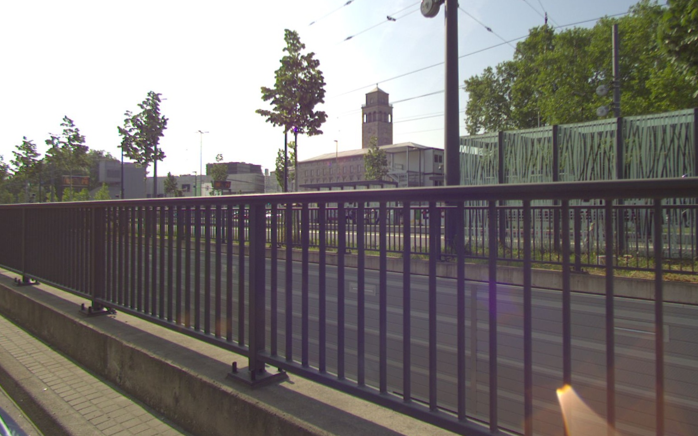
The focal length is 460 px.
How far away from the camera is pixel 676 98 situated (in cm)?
2932

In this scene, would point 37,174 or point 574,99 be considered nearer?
point 37,174

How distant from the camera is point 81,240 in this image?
174 inches

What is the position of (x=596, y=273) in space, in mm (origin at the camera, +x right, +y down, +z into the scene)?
(3575, 778, 6496)

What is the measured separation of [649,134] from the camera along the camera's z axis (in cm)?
804

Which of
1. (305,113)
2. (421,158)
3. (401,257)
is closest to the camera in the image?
(401,257)

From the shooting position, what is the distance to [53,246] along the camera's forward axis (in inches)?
197

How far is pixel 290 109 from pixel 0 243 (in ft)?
25.0

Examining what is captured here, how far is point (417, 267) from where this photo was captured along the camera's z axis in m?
8.54

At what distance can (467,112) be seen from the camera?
5301 centimetres

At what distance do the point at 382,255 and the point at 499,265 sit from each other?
9.86 ft

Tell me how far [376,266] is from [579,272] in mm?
3842

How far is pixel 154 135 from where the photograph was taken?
19749mm

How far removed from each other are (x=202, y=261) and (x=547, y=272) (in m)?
10.1

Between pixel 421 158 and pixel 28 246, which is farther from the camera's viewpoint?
pixel 421 158

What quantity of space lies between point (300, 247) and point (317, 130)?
3300 mm

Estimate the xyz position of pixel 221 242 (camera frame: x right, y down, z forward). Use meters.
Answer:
(-3.71, 0.68, 13.47)

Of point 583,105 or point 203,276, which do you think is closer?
point 203,276

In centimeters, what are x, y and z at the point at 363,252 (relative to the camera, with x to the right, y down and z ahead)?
(35, 83, 1119)

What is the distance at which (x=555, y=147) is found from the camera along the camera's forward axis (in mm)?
9287

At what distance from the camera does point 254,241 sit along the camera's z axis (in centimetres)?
1236

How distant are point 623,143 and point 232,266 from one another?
32.1 ft

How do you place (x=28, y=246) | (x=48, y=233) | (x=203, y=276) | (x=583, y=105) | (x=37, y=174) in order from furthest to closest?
(x=583, y=105)
(x=37, y=174)
(x=203, y=276)
(x=28, y=246)
(x=48, y=233)
